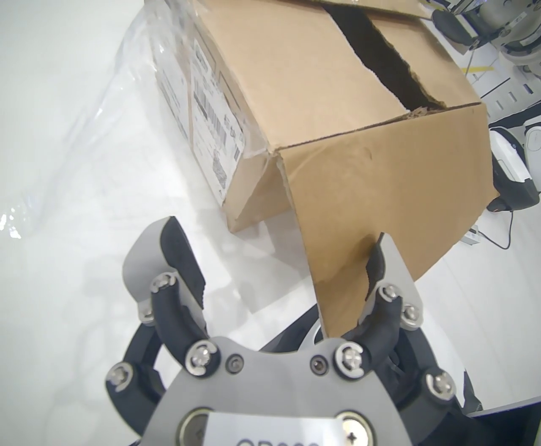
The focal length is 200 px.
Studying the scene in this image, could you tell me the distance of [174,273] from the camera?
0.288ft

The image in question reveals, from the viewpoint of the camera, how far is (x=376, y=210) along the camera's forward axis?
0.129 m

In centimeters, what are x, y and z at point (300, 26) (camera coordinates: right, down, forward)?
(1.7, -13.7, 13.3)

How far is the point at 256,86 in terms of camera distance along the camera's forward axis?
0.102m

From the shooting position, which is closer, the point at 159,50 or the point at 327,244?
the point at 327,244

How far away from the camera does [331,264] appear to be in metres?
0.117

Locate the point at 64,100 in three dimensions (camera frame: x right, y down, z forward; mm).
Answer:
(-241, -139, 209)

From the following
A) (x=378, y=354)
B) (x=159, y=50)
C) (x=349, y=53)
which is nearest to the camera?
(x=378, y=354)

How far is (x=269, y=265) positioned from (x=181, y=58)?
0.685ft

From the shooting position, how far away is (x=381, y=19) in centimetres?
19.7

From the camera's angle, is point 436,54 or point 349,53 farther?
point 436,54

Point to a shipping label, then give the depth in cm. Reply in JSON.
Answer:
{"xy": [207, 105], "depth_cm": 13.9}

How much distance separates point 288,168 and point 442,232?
170 mm

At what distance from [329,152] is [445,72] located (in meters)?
0.226

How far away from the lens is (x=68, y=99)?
0.211 m

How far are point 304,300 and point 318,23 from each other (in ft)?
0.863

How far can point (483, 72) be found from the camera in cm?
271.0

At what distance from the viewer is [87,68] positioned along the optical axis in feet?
0.744
